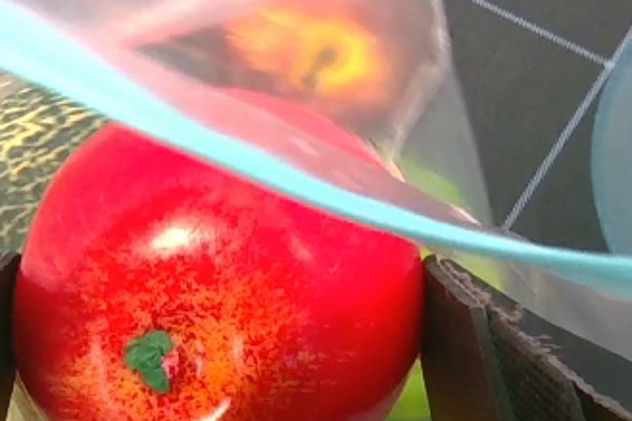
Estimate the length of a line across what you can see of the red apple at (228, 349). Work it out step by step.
Physical span ≈ 6.9 cm
Endpoints: (21, 266), (386, 413)
Span in pixels = √((386 − 21)² + (413 − 266)²) = 393 px
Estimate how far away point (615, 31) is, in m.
0.317
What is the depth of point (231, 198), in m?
0.124
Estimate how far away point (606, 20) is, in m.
0.320
